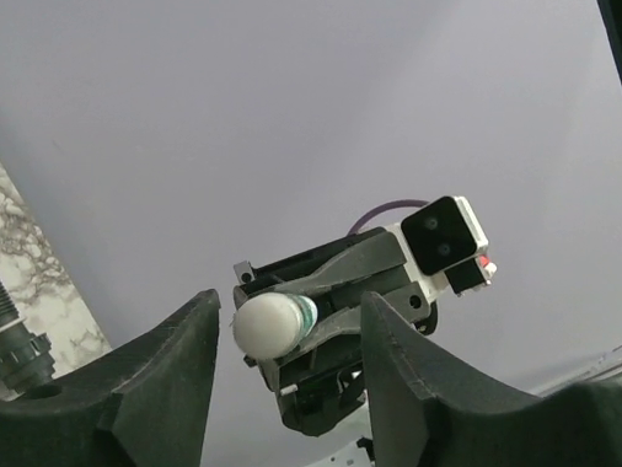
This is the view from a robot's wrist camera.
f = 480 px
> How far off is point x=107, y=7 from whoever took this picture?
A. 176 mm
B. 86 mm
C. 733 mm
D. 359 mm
C. 733 mm
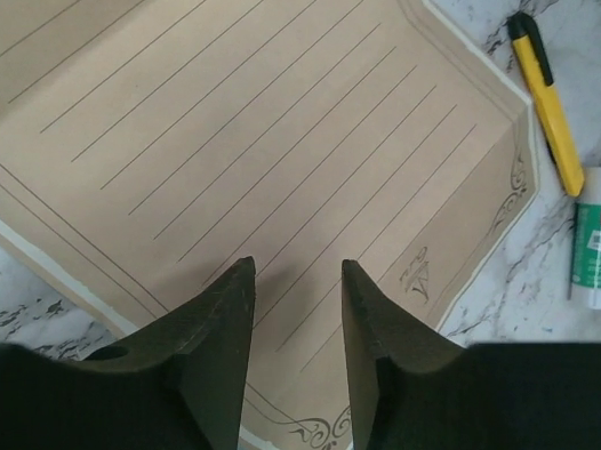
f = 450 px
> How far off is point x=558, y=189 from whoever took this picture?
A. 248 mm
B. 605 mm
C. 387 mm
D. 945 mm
A. 248 mm
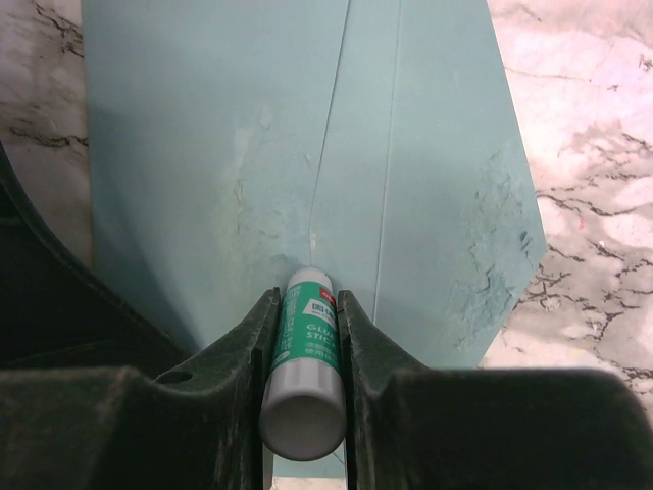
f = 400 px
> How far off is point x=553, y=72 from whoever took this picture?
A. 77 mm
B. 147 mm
B. 147 mm
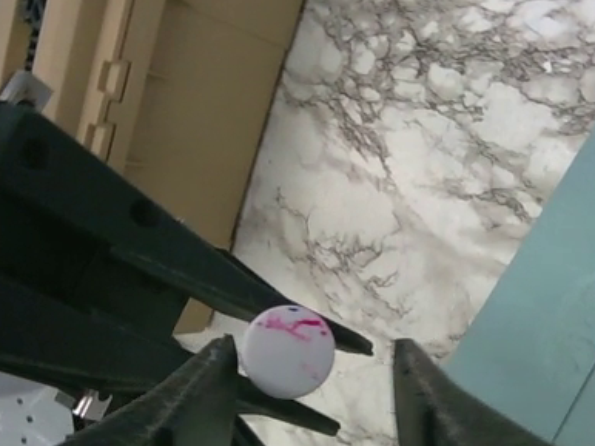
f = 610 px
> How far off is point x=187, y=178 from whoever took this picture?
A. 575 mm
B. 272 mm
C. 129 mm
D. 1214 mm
A. 575 mm
